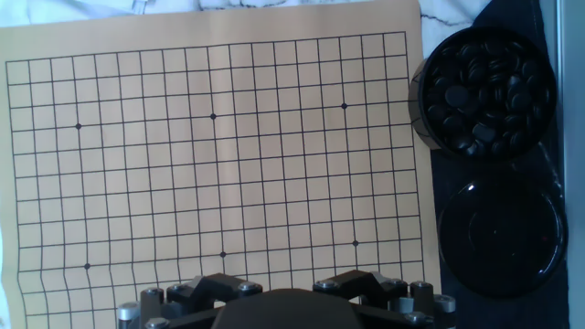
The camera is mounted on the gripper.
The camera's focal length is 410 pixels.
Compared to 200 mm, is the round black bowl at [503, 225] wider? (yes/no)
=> no
